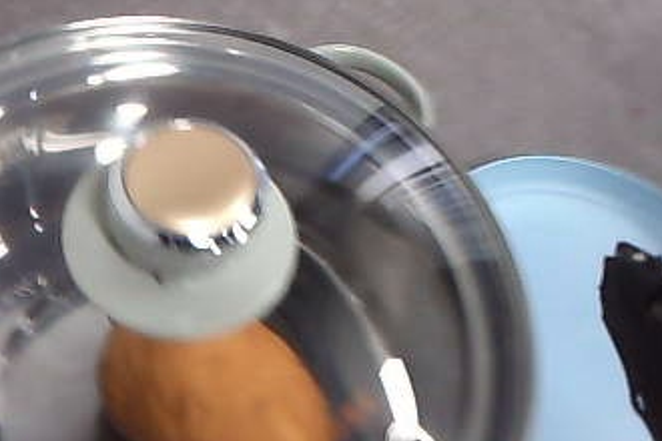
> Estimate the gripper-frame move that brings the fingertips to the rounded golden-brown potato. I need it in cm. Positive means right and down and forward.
-2.5, 14.2, 13.9
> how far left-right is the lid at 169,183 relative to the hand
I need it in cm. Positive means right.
-3.8
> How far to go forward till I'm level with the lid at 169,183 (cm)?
12.2
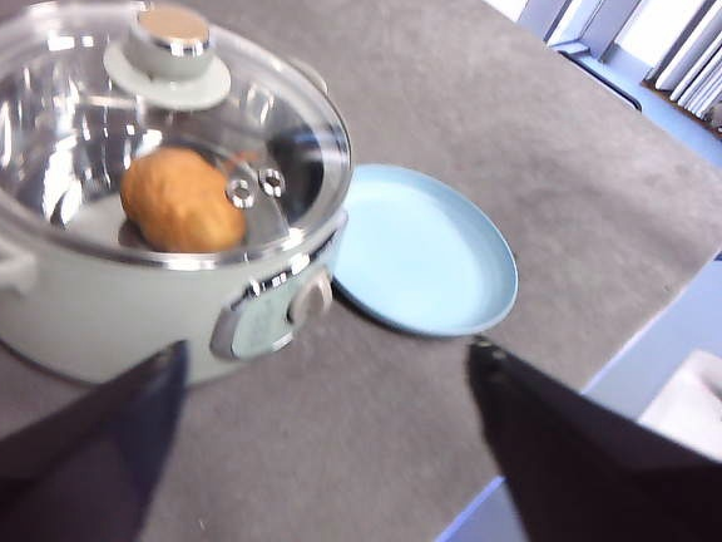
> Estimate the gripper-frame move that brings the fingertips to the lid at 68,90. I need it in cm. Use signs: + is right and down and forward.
-17.7, -3.2, 28.2
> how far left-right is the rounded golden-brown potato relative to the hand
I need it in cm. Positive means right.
-9.9
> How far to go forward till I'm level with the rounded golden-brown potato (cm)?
23.1
